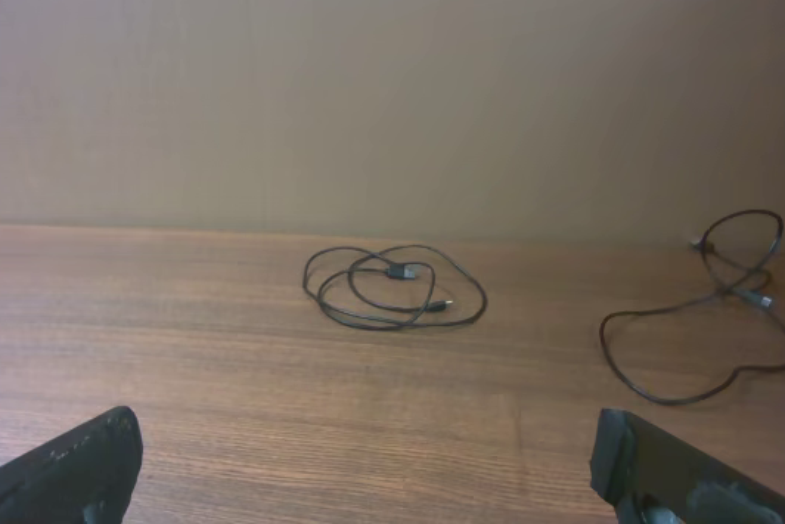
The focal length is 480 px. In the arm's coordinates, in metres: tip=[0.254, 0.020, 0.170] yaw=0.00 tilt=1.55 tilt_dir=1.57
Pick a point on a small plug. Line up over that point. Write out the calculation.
Small plug: at (400, 272)
Where the gripper would land: below the image
Offset right in the image: about 0.024 m
Offset up in the image: about 0.411 m
Image right, in the arm's axes = (cos(yaw), sin(yaw)) = (cos(0.00), sin(0.00)) = (1.000, 0.000)
Image up, in the arm's axes = (-sin(yaw), cos(yaw)) = (0.000, 1.000)
Move = offset right * image right + offset up * image up = 0.024 * (1.000, 0.000) + 0.411 * (0.000, 1.000) = (0.024, 0.411) m
New position = tip + move = (0.254, 0.020) + (0.024, 0.411) = (0.278, 0.431) m
Distance to move = sqrt(0.024^2 + 0.411^2) = 0.412 m
Lined up to begin with (within 0.02 m)? 0.412 >= 0.02, so no
